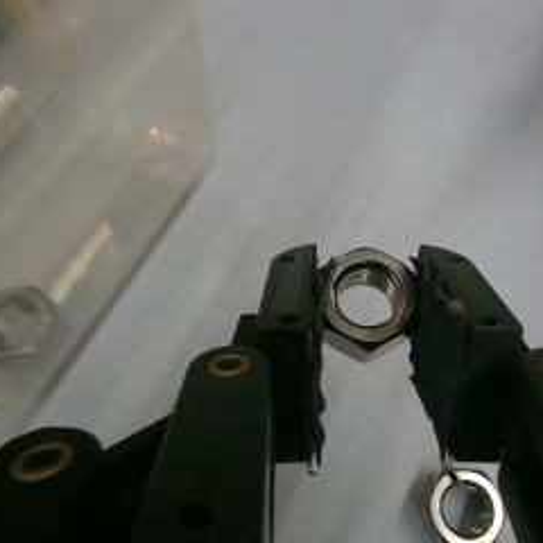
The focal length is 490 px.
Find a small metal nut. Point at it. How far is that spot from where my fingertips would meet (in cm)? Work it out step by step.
Where the fingertips would meet: pixel (363, 304), depth ≈ 11.4 cm
Small metal nut: pixel (363, 268), depth ≈ 9.4 cm
Ahead = object depth - fingertip depth = 9.4 - 11.4 = -2.0 cm
Right of the fingertips ≈ -0.2 cm
Down from the fingertips ≈ -0.8 cm
Straight-line distance = √(ahead² + right² + down²) = √((-2.0)² + (-0.2)² + (-0.8)²) = 2.2 cm
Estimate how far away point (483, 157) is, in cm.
20.1
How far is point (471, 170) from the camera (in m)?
0.20
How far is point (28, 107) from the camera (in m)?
0.18
